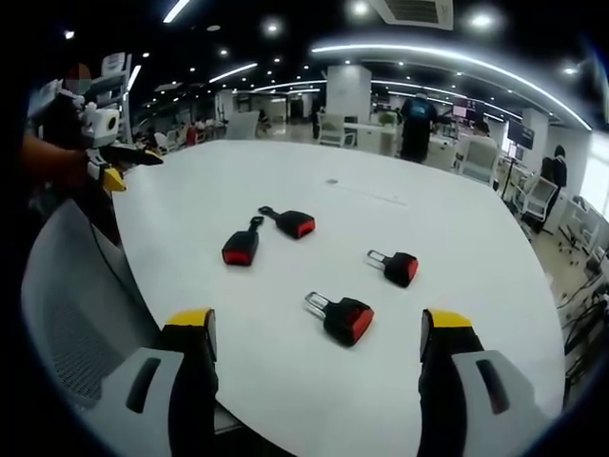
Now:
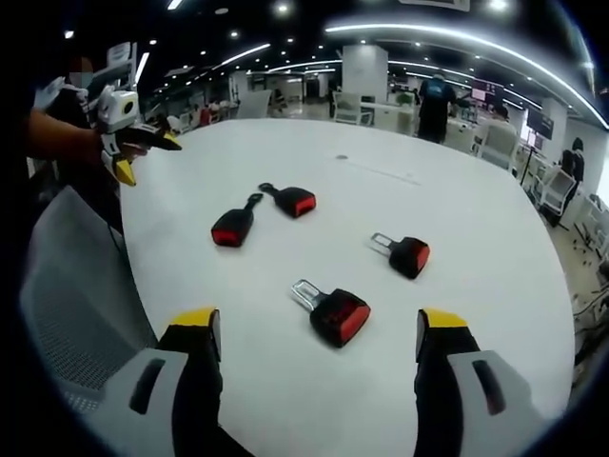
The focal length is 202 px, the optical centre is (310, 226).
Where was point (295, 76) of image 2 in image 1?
[279, 96]
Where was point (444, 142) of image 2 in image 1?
[426, 161]
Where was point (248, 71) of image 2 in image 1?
[234, 90]
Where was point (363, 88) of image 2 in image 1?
[347, 108]
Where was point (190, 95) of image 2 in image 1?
[177, 112]
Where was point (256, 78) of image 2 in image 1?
[241, 97]
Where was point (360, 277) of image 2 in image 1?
[360, 288]
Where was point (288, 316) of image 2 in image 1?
[302, 324]
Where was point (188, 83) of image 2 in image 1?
[176, 99]
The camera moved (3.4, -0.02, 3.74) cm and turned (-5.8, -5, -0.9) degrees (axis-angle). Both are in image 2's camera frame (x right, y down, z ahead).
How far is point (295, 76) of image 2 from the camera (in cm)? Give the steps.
Same point in image 1: (279, 96)
Lens distortion: too large to triangulate
Depth ≈ 438.1 cm
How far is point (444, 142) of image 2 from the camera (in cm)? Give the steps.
Same point in image 1: (426, 161)
Lens distortion: too large to triangulate
Depth ≈ 247.0 cm
